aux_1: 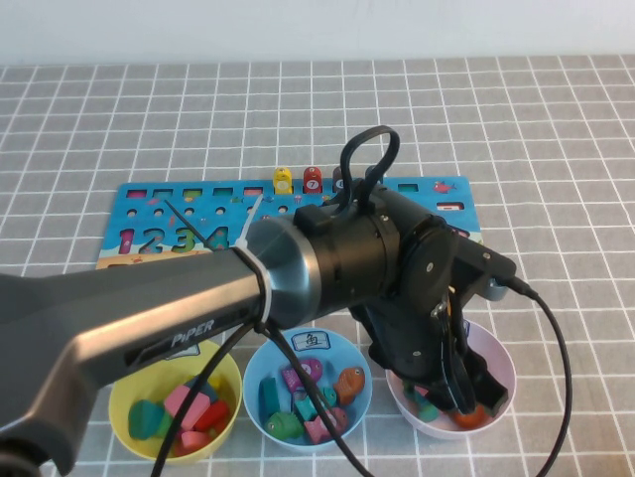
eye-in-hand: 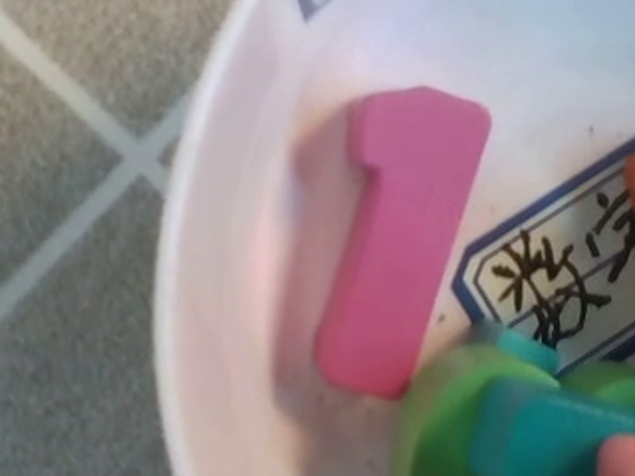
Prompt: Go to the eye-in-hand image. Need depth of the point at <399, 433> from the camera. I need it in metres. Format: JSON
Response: {"result_m": 0.141}

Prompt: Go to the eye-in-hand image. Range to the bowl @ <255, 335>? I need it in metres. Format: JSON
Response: {"result_m": 0.144}

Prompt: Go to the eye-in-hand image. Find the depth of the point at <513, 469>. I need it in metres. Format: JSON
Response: {"result_m": 0.122}

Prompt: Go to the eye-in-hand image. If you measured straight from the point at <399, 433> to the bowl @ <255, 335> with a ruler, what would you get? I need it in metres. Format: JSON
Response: {"result_m": 0.021}

